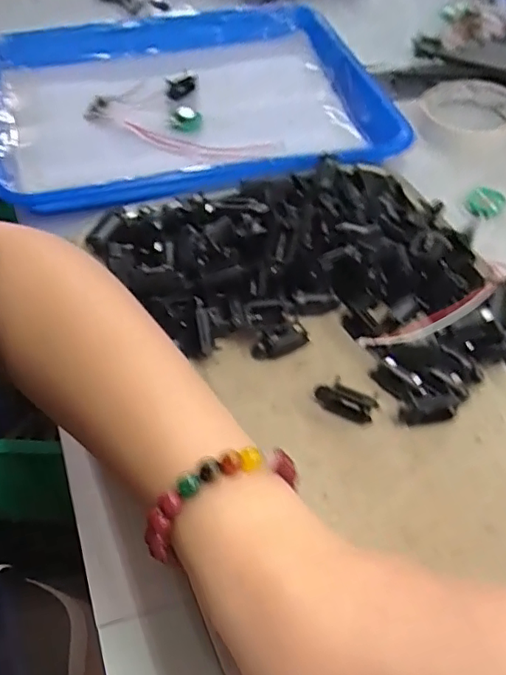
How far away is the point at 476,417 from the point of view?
0.339 meters

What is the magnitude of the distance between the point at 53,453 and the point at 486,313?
0.433 metres

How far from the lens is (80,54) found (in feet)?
1.739

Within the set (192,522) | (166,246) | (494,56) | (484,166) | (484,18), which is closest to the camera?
(192,522)

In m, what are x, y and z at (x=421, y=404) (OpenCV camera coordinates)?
(0.096, 0.040, 0.328)

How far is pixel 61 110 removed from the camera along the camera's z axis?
48.8cm

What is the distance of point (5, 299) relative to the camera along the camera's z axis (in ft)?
0.787

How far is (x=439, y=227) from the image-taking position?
403 mm

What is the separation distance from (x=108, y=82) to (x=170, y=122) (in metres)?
0.082

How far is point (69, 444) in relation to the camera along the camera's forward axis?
244 millimetres

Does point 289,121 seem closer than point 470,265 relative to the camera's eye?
No

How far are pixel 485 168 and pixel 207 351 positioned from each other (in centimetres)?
29.6

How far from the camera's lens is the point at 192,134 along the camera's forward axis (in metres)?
0.480

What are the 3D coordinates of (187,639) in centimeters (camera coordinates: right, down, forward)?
(-3.0, 14.1, 24.0)

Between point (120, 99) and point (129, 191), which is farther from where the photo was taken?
point (120, 99)

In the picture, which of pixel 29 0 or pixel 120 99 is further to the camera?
pixel 29 0

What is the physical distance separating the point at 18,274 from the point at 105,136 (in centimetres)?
26.0

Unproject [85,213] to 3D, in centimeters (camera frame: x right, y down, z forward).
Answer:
(-12.6, -9.1, 42.1)

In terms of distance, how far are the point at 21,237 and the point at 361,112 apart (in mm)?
358

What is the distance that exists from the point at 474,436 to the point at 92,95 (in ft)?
1.339

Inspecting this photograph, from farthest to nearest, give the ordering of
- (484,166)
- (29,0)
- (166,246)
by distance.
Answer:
(29,0), (484,166), (166,246)

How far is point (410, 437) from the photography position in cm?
32.7

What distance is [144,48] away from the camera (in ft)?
1.818
